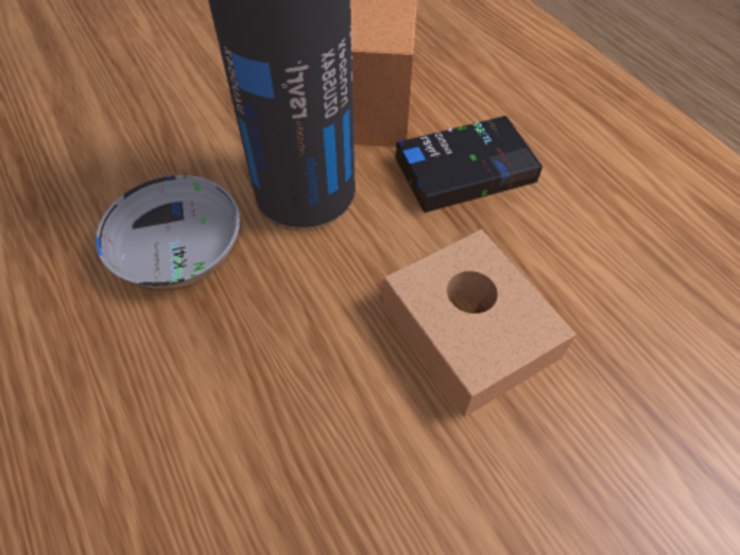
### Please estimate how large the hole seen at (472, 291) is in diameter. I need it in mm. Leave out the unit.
22

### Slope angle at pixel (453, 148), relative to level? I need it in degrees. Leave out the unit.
0

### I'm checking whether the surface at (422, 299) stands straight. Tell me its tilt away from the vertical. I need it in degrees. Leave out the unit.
90

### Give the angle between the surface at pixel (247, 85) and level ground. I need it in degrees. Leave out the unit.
90

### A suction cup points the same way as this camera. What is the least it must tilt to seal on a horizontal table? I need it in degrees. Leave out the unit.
34

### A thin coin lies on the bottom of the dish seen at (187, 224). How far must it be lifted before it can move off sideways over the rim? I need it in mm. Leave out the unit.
12

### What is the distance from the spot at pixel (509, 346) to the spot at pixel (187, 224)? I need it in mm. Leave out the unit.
171

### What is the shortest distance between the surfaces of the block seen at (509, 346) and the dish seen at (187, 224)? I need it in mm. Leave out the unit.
75

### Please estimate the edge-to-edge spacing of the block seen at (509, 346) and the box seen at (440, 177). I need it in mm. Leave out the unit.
34

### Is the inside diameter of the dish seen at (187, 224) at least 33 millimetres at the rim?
yep

